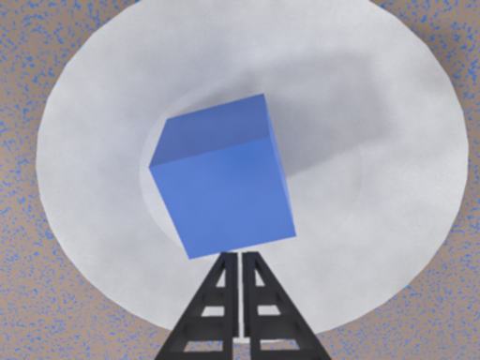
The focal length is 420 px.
* **Wrist camera up/down from the gripper's centerline toward the plate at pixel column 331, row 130:** Up.
* **gripper advance to level with the plate:** 7.4 cm.
* **the spot at pixel column 60, row 259 L/R of the gripper:** Left.
* **the cube sideways distance from gripper:** 0.6 cm left.
* **Euclidean distance to the spot at pixel column 122, row 155 from fingertips:** 9.2 cm.
* **range to the cube:** 16.2 cm.
* **the spot at pixel column 60, row 259 along-axis offset from the jaw tips:** 8.3 cm.
* **gripper translation to the spot at pixel column 283, row 39:** 1.9 cm right / 6.0 cm up / 6.5 cm forward.
